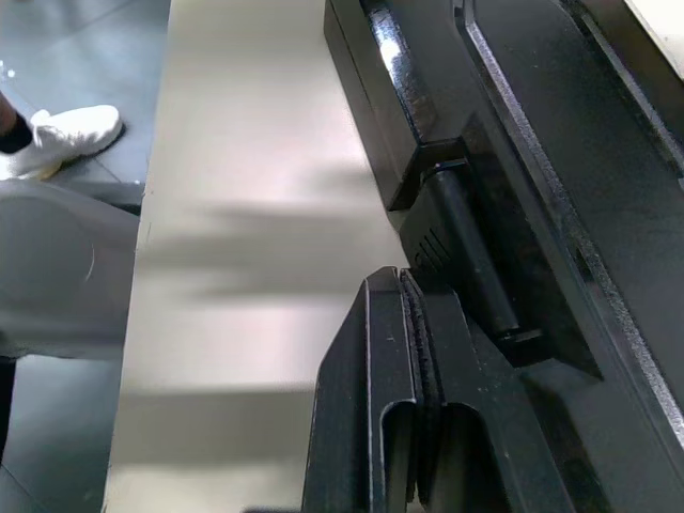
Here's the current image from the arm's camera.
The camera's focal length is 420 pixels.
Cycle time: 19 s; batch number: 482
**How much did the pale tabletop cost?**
Can't tell from the photo.

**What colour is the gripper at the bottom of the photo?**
Black

**Let me check the distance from the spot at pixel (x=372, y=306) to the spot near (x=556, y=161).**
Close to 0.045 metres.

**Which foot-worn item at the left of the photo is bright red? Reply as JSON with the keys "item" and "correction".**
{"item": "shoe", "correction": "The shoe at the left is white, not bright red."}

**Which object lies further away from the lens, the spot at pixel (x=176, y=179) or the spot near (x=556, y=161)?**
The spot at pixel (x=176, y=179) is the farther one.

**Quick one: depth of the spot at pixel (x=620, y=317)?**
0.068 metres or so.

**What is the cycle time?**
19 s

